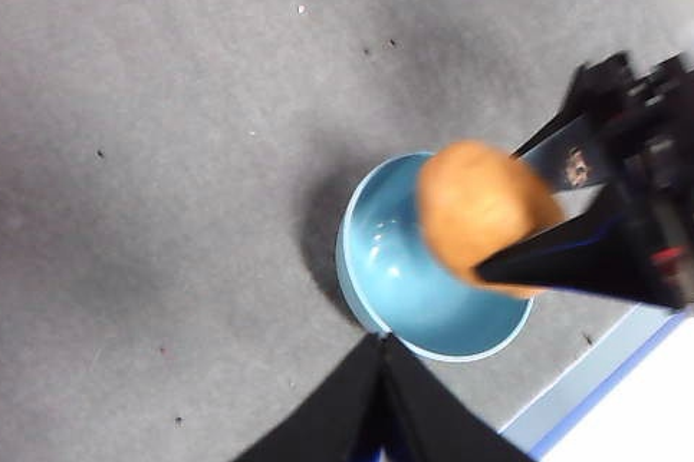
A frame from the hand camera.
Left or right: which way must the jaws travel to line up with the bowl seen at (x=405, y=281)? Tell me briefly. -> The bowl? right.
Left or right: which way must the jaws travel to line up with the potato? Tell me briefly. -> The potato? right.
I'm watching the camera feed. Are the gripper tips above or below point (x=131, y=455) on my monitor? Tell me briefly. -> The gripper tips appear above point (x=131, y=455) in the image.
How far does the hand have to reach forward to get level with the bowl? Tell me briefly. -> Approx. 256 mm.
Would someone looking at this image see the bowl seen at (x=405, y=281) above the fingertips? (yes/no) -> Yes.
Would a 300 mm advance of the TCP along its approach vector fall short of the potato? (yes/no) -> no
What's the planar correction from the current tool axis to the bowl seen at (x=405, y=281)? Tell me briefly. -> Move 15 mm right and 102 mm down.
